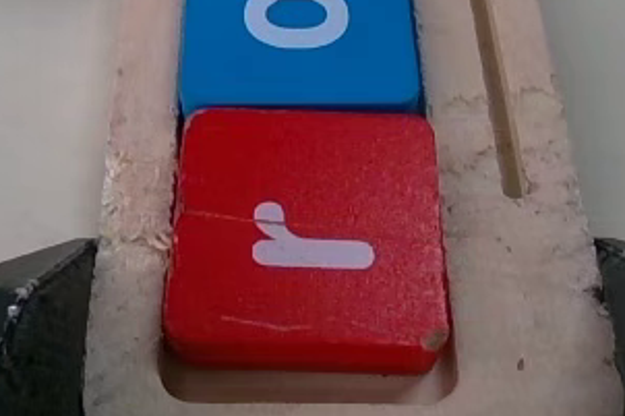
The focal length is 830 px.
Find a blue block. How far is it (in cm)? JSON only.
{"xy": [299, 23], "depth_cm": 10.6}
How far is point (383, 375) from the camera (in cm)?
8.7
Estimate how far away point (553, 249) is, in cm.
9.4
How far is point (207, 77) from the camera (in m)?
0.102
